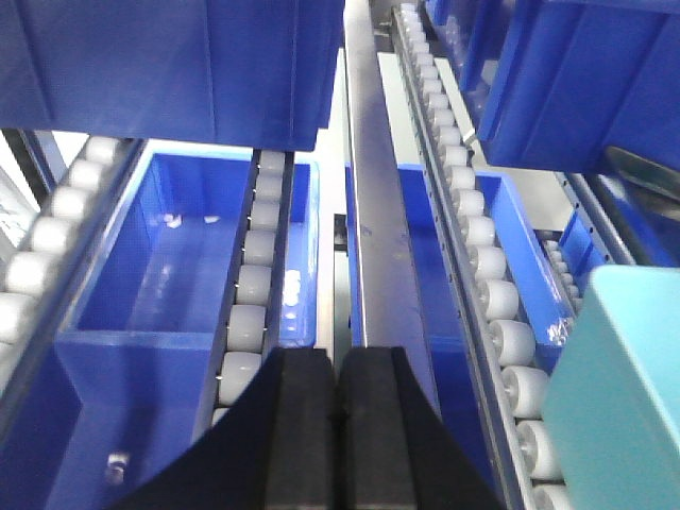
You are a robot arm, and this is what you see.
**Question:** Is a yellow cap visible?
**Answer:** no

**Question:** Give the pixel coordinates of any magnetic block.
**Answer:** no magnetic block in this image

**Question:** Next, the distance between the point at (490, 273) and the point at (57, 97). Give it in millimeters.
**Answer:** 381

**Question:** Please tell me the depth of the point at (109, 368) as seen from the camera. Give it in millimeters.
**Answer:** 730

